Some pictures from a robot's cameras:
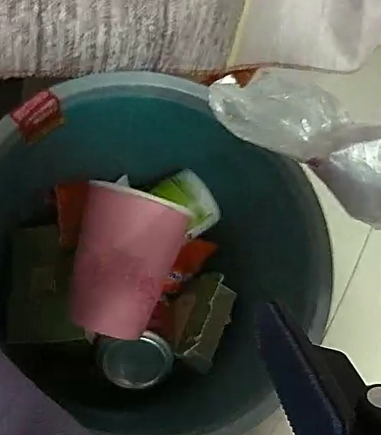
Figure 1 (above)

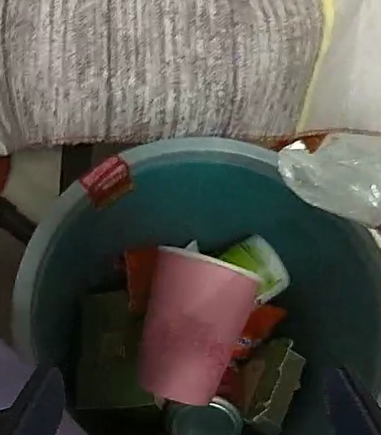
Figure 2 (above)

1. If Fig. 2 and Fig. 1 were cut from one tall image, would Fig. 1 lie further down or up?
down
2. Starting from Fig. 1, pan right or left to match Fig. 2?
left
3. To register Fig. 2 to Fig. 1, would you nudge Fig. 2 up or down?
up
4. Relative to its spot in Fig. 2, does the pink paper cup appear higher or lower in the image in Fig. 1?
higher
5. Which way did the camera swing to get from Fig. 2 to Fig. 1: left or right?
right
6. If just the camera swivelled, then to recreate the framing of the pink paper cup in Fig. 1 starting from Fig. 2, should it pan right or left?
right
